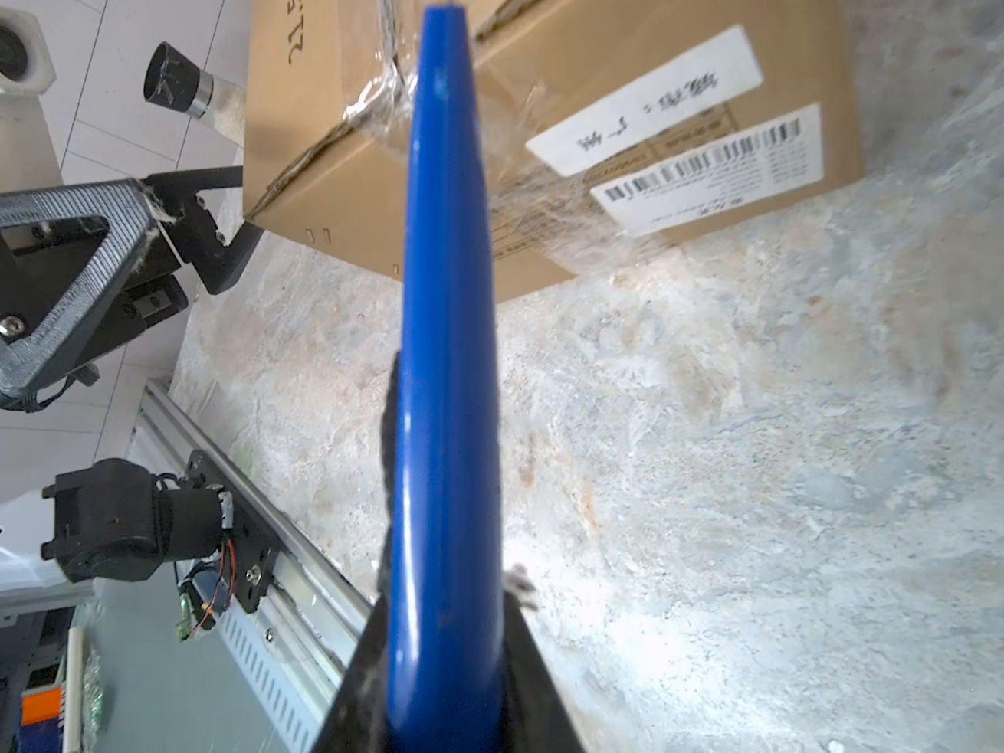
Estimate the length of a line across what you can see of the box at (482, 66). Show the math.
Actual size ≈ 23.1 cm
Edges: (250, 66), (851, 66)
Size in the image = 851 − 250 = 601 px
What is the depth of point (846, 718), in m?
0.204
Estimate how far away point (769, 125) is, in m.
0.176
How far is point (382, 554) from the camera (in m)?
0.382
